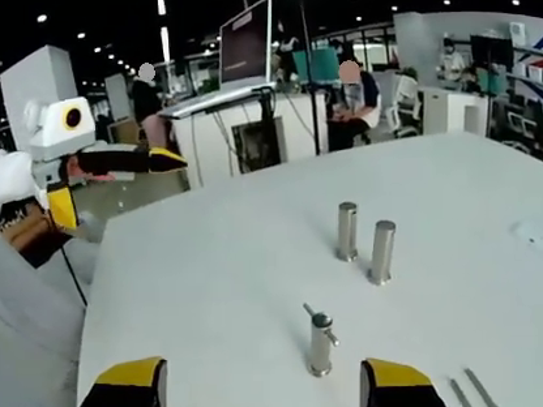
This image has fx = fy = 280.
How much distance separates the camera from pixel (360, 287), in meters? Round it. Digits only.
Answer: 0.26
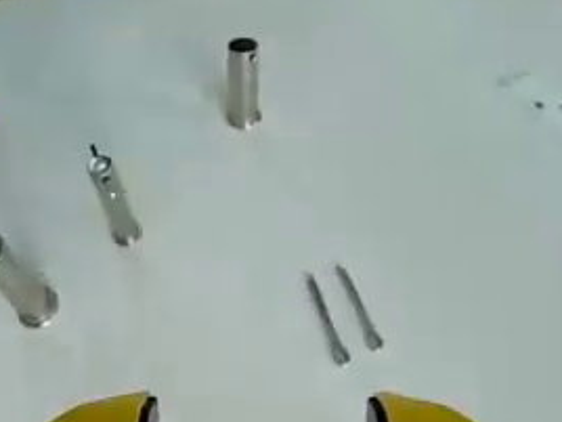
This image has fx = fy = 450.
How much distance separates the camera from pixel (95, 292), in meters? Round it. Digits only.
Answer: 0.23
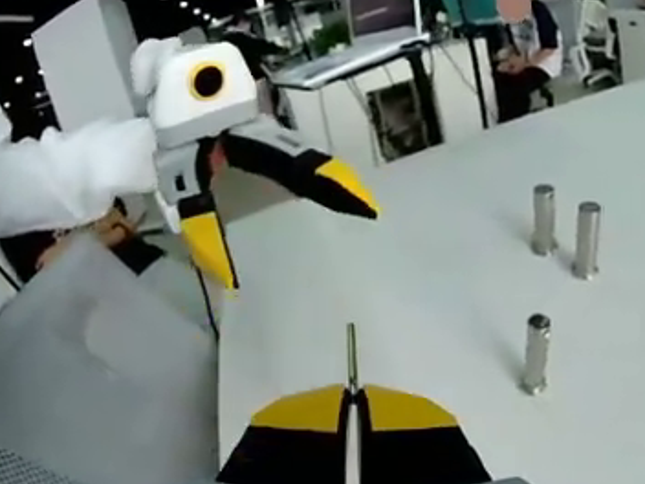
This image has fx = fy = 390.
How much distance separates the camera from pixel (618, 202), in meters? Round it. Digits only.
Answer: 0.34
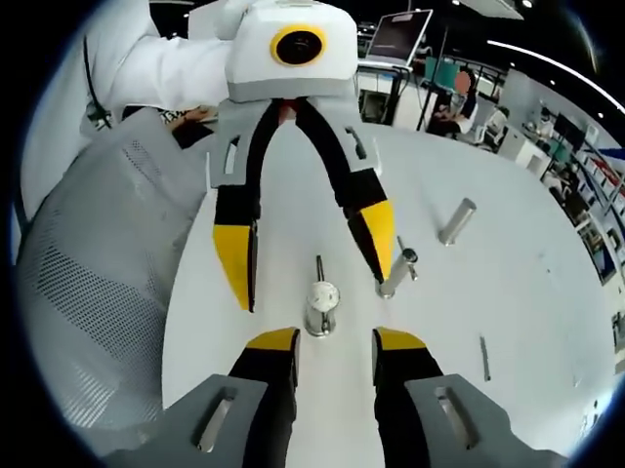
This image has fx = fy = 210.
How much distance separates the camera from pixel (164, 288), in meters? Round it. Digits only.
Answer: 0.19
